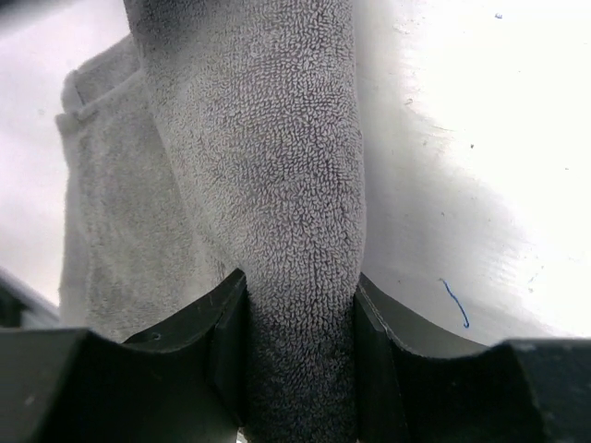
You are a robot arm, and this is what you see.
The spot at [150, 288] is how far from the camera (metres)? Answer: 0.224 metres
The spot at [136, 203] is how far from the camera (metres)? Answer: 0.225 metres
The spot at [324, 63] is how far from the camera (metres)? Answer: 0.134 metres
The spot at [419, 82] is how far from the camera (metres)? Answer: 0.152 metres
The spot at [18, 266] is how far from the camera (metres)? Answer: 0.310 metres
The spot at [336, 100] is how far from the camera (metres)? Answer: 0.134 metres
